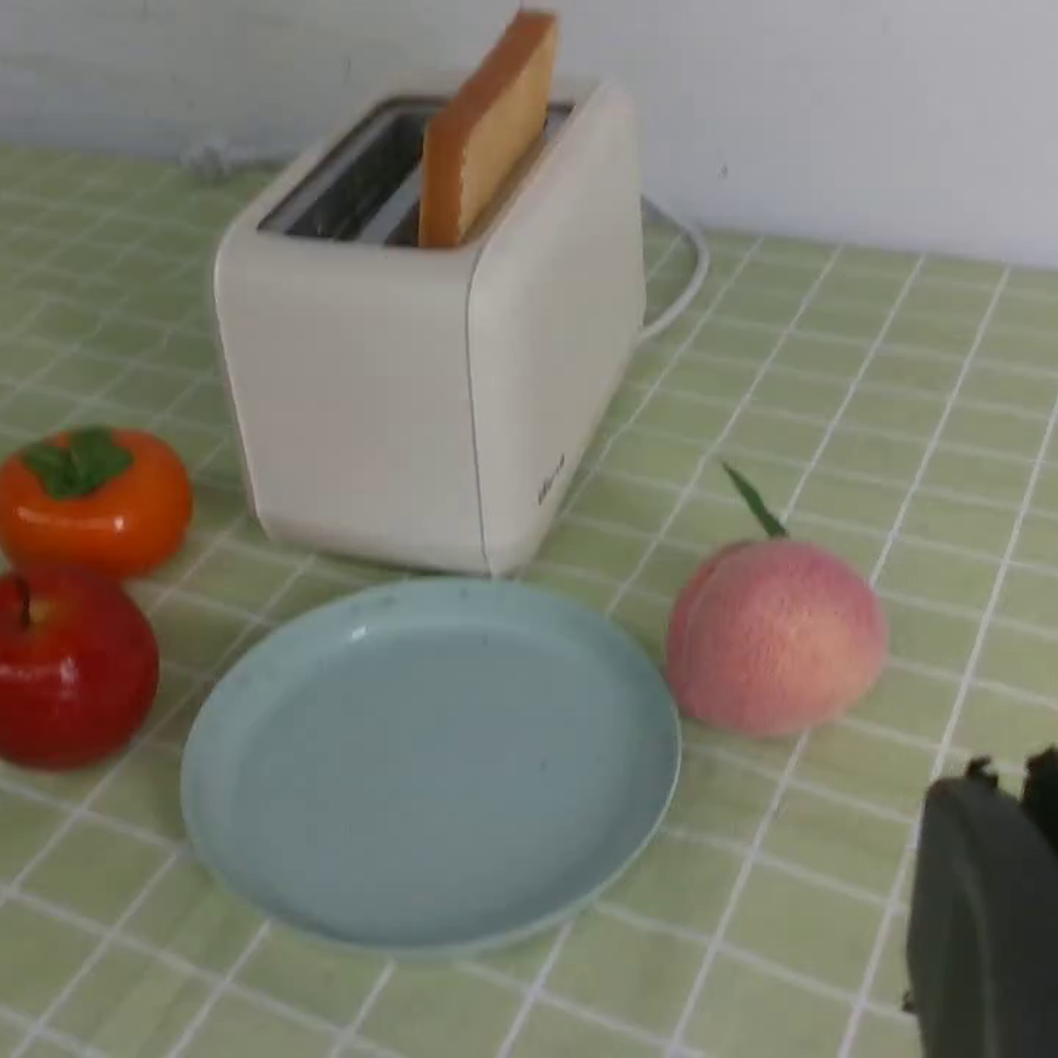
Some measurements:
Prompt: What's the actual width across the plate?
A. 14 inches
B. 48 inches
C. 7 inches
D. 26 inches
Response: C

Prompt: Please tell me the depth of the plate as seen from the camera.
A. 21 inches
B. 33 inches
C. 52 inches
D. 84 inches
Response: A

